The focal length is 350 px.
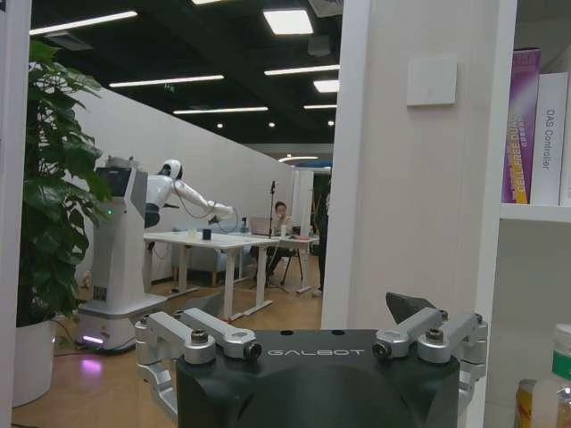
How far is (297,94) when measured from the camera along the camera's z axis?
713.4 cm

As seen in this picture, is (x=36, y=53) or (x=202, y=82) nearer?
(x=36, y=53)

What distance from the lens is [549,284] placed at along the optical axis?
589 mm

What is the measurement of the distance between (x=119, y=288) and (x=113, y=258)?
21.1cm

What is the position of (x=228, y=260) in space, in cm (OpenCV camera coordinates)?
(-51.8, 38.1, 313.6)

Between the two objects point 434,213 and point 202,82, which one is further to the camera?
point 202,82

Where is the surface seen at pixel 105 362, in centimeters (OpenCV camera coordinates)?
(-117.8, 94.0, 226.4)

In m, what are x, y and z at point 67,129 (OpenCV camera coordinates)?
(-1.206, -0.487, 1.912)

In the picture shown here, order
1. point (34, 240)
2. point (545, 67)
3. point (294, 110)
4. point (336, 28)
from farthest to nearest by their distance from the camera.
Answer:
1. point (294, 110)
2. point (336, 28)
3. point (34, 240)
4. point (545, 67)

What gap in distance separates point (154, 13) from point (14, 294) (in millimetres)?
4636

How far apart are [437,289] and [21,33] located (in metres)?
1.545

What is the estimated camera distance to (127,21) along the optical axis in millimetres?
5503

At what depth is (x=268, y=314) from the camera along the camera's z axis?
3.691m

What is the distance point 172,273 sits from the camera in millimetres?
4560

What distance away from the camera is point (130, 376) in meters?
2.097

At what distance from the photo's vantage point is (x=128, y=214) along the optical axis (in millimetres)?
2399

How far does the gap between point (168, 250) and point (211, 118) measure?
3785 millimetres

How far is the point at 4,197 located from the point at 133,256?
133.5 centimetres

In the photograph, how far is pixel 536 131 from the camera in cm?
44.6

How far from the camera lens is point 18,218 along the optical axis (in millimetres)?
1239

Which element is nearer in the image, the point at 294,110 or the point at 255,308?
the point at 255,308

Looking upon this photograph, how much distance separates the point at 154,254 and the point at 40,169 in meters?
2.467

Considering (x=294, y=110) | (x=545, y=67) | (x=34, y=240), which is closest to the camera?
(x=545, y=67)
